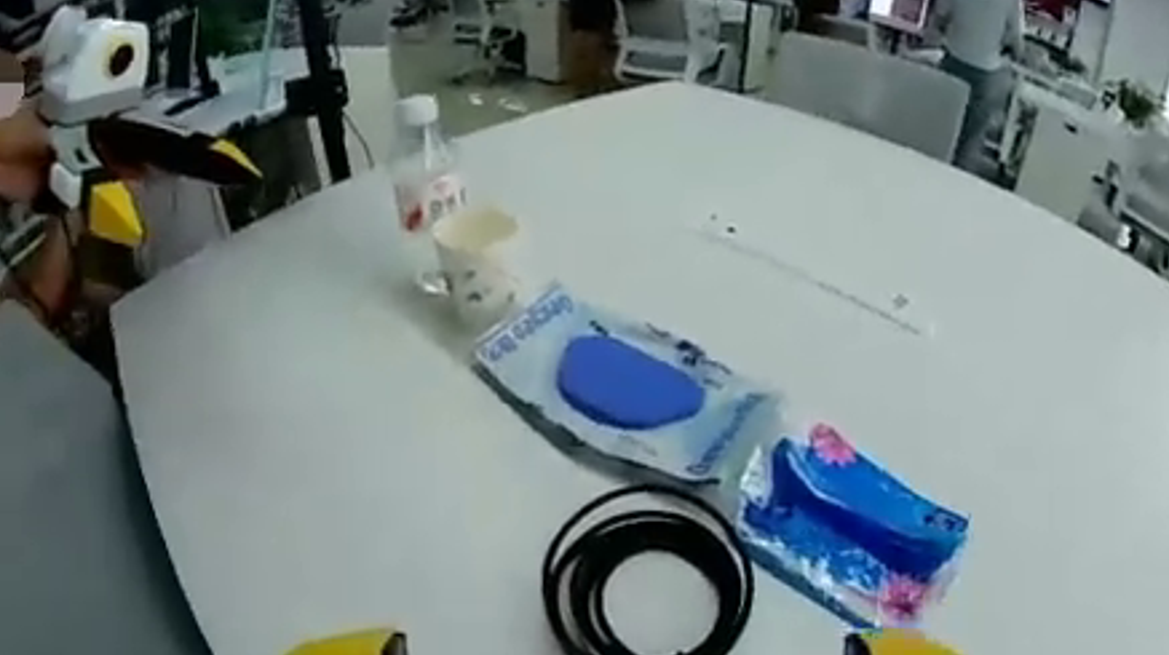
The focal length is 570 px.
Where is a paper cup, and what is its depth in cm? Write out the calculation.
Position in the image: (480, 241)
Endpoints: (441, 274), (523, 257)
Size in pixels = √((523 - 441)² + (274 - 257)²) = 84 px
Real size ≈ 6.5 cm
Distance = focal length × real size / size in pixels = 570 × 6.5 / 84 = 44.1 cm
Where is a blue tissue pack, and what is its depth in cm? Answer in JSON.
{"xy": [830, 522], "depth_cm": 30.4}
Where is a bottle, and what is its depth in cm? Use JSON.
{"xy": [426, 164], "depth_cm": 41.1}
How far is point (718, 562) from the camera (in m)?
0.288
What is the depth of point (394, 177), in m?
0.422
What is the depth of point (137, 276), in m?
1.428
